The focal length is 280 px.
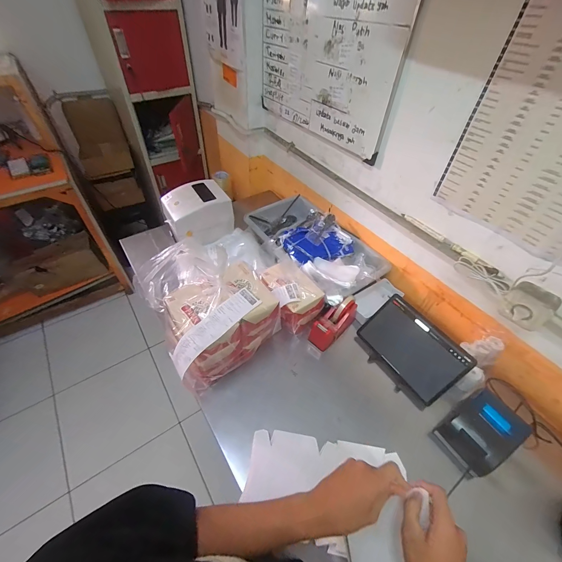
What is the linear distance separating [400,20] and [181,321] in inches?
31.74

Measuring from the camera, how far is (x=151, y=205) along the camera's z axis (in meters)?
2.036

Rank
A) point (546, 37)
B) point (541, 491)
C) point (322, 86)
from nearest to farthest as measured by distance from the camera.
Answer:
1. point (546, 37)
2. point (541, 491)
3. point (322, 86)

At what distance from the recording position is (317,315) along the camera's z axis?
2.707ft

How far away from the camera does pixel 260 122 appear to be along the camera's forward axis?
110.4 cm

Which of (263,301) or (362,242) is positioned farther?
(362,242)

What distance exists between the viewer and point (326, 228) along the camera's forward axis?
97.2cm

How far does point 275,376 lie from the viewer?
0.781 meters

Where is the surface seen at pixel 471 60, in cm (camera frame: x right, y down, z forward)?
(36.5, -42.2, 53.2)

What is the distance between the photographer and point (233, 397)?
743 mm

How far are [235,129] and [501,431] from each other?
51.01 inches

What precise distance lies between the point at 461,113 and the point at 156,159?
1.589m

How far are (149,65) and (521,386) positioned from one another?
6.089ft

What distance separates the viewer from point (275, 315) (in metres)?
0.703

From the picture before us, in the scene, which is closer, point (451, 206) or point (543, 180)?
point (543, 180)

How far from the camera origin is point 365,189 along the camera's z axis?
85.6 cm

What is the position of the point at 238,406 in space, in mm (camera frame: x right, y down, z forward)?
(-114, 336, 744)

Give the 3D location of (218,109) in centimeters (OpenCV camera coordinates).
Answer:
(-27.0, -74.3, 120.1)

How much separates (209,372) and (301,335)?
0.932ft

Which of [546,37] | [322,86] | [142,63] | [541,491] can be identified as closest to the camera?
[546,37]

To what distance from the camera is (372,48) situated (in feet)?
2.188

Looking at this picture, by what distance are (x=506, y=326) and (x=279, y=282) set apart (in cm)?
57.7

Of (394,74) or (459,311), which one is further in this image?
(459,311)
